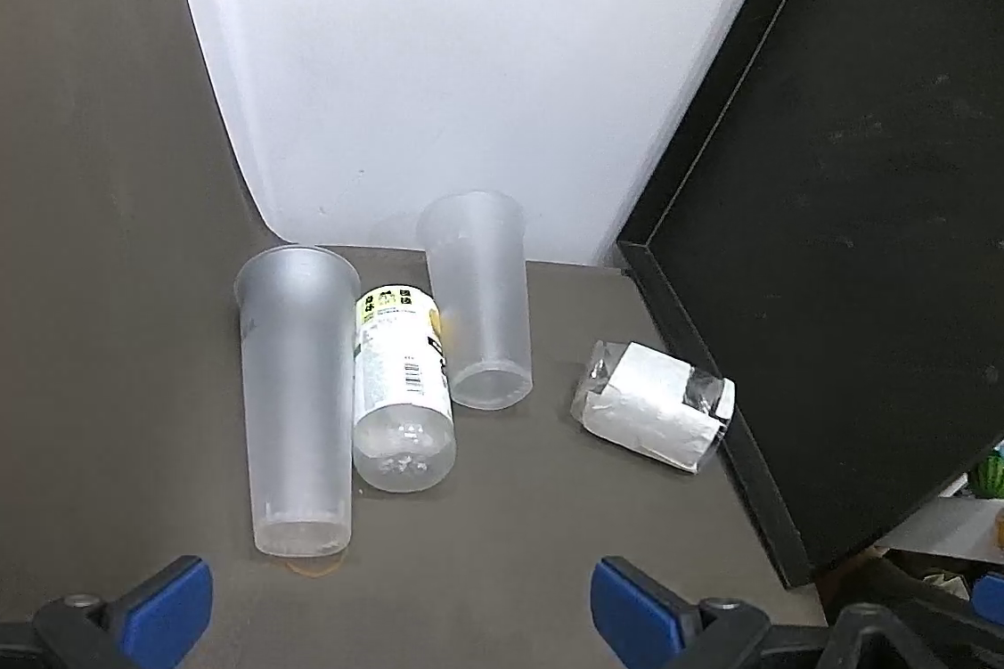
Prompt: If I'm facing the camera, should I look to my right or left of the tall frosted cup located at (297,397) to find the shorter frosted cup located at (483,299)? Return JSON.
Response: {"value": "left"}

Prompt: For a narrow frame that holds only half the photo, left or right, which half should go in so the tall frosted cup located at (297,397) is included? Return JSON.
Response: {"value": "left"}

